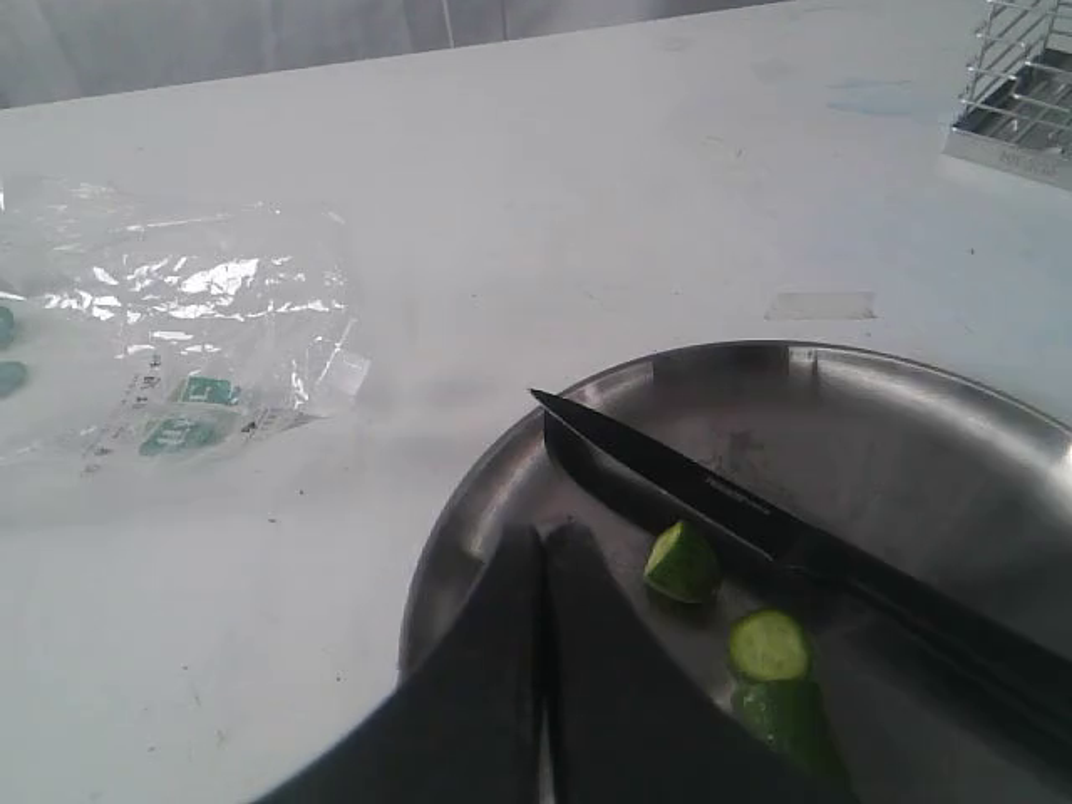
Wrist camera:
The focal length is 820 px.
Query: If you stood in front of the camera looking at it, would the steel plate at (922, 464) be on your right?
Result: No
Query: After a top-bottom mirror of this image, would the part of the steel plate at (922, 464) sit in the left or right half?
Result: Right
